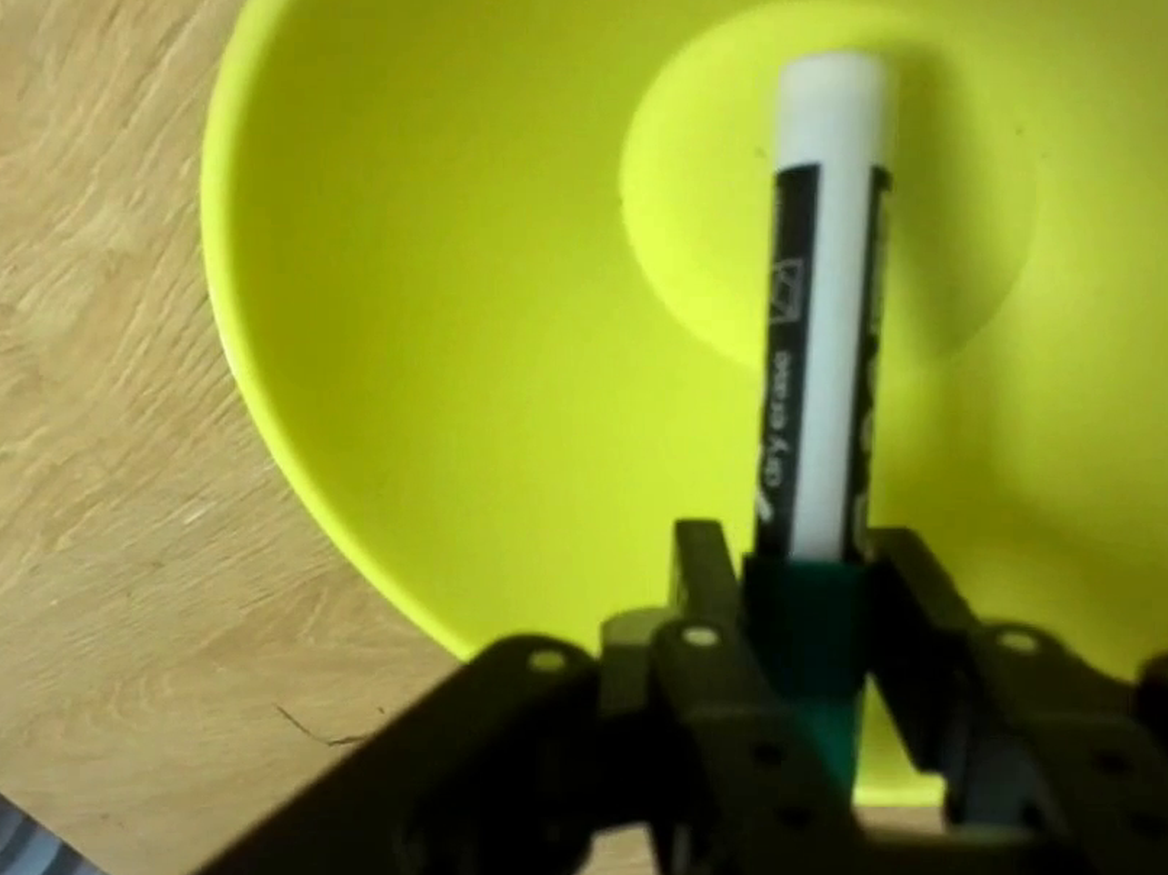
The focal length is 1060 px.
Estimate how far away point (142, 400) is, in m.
0.32
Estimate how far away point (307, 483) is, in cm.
19.2
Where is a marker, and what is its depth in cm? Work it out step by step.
Pixel: (839, 83)
Endpoints: (812, 561), (838, 52)
Apparent size = sqrt((838 - 812)^2 + (561 - 52)^2) = 510 px
Actual size: about 7.5 cm
Distance = focal length * actual size / apparent size = 1060 * 7.5 / 510 = 15.6 cm
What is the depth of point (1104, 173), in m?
0.16
